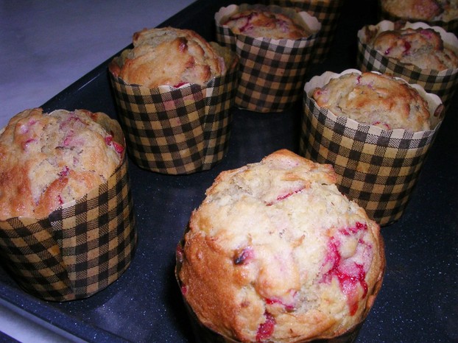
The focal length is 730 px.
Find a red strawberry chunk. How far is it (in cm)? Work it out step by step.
Position in the image: (346, 269)
Edge pixels: (341, 229), (353, 314)
Size in pixels = sqrt((353 - 341)**2 + (314 - 229)**2) = 86 px
Actual size ~ 3.3 cm
Distance from the camera = focal length * actual size / size in pixels = 730 * 3.3 / 86 = 28.0 cm
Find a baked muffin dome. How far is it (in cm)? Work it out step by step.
Position in the image: (375, 101)
Edge pixels: (314, 90), (429, 115)
Size in pixels = sqrt((429 - 314)**2 + (115 - 90)**2) = 118 px
Actual size ~ 5.8 cm
Distance from the camera = focal length * actual size / size in pixels = 730 * 5.8 / 118 = 35.9 cm
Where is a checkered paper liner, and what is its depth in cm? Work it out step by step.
Position in the image: (367, 154)
Edge pixels: (304, 112), (414, 184)
Size in pixels = sqrt((414 - 304)**2 + (184 - 112)**2) = 131 px
Actual size ~ 6.3 cm
Distance from the camera = focal length * actual size / size in pixels = 730 * 6.3 / 131 = 35.1 cm
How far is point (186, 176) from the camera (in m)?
0.399
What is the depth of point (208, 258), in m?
0.281
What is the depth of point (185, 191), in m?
0.390
